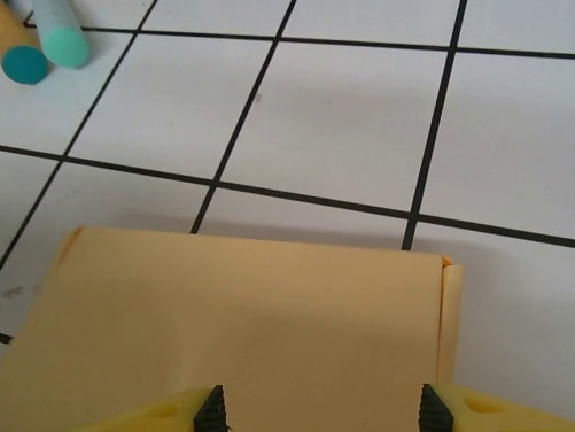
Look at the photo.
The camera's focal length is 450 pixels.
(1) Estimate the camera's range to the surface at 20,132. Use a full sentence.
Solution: The surface at 20,132 is at a depth of 0.287 m.
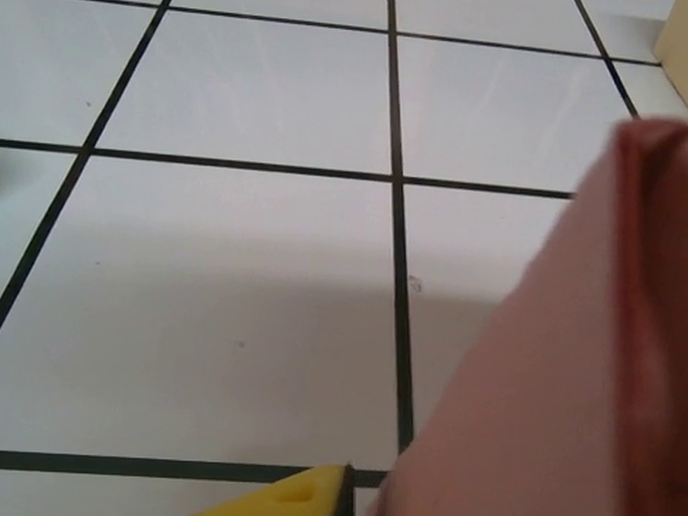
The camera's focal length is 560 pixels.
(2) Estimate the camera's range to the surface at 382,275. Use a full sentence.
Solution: The surface at 382,275 is at a depth of 0.158 m.
